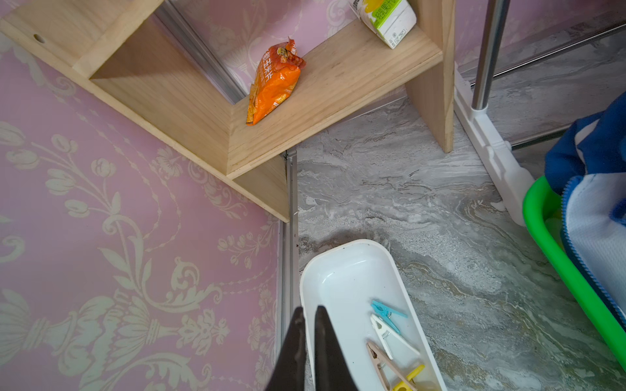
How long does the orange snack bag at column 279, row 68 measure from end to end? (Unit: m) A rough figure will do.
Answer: 0.17 m
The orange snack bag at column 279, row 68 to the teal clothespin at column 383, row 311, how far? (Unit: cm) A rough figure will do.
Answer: 40 cm
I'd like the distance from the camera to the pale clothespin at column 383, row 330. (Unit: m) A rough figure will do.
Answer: 0.34 m
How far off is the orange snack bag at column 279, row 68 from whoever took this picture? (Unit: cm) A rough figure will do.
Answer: 36 cm
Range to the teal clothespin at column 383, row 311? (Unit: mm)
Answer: 353 mm
